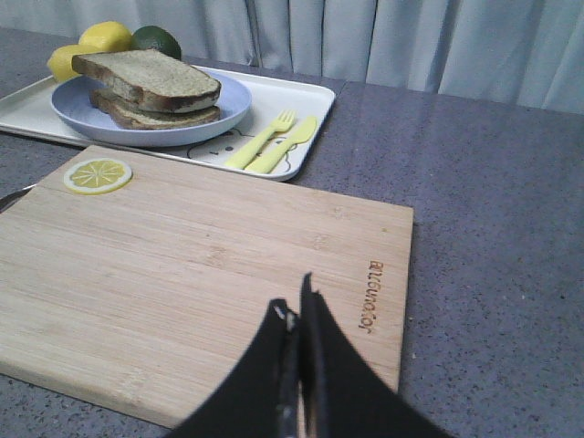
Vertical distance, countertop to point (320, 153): 0 millimetres
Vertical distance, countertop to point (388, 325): 18 millimetres
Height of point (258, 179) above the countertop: 16 millimetres
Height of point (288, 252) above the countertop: 16 millimetres
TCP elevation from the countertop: 153 millimetres
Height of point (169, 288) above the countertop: 15 millimetres
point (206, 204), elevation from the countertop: 15 millimetres
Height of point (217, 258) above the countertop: 16 millimetres
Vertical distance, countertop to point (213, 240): 15 millimetres
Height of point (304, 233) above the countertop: 17 millimetres
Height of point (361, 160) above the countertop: 0 millimetres
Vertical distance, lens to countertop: 246 millimetres
